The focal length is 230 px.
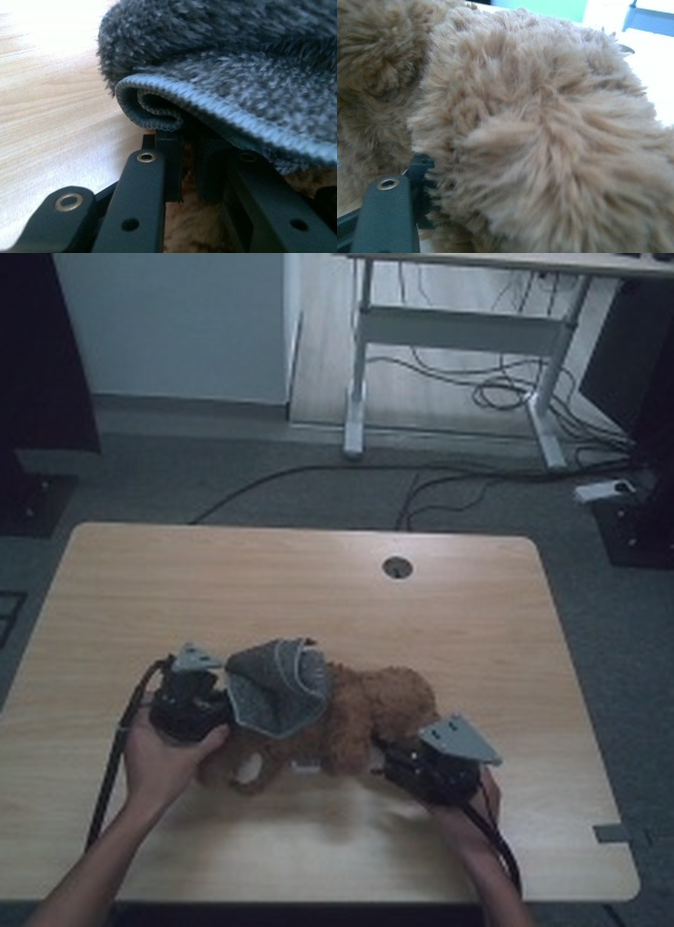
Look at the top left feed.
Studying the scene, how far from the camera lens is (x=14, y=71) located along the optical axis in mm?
198

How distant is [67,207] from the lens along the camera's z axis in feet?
0.198

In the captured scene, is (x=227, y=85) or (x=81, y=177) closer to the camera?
(x=227, y=85)

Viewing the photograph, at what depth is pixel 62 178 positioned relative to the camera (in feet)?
0.536

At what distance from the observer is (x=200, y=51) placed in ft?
0.262

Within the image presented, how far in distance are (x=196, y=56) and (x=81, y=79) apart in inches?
6.18

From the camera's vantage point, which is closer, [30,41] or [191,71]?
[191,71]

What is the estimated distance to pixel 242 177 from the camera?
0.068 meters

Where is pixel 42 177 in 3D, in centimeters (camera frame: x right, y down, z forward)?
(-8.9, 3.6, 16.1)

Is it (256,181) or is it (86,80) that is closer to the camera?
(256,181)

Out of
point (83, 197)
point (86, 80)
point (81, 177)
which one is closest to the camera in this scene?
point (83, 197)

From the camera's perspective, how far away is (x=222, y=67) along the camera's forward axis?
0.076 m

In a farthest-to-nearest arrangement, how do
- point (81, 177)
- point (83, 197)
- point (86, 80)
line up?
point (86, 80)
point (81, 177)
point (83, 197)

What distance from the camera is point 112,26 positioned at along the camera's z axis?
0.085 m

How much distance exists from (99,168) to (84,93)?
71 millimetres

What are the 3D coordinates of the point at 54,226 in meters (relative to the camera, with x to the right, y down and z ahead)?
(-0.027, 0.023, 0.053)

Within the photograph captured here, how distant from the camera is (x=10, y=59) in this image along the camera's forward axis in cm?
20.4

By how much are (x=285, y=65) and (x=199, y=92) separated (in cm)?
2.9

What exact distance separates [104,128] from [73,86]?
5.0cm

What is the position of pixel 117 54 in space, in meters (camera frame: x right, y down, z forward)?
(-0.020, -0.028, 0.087)

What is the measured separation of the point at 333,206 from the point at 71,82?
0.204m

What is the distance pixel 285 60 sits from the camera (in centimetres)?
7.4

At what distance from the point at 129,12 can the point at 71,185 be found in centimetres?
13.0
